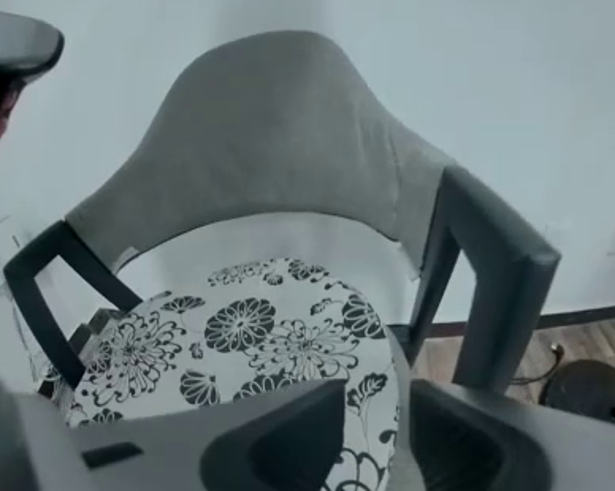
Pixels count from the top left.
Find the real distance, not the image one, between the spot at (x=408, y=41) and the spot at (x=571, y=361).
Close to 0.989 meters.

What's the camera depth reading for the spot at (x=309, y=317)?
About 0.254 meters from the camera.

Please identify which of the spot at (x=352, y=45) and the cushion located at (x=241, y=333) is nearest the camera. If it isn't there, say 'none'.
The closer one is the cushion located at (x=241, y=333).

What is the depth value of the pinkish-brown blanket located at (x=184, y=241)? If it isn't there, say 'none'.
none

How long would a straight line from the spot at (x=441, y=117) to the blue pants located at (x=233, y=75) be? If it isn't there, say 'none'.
none

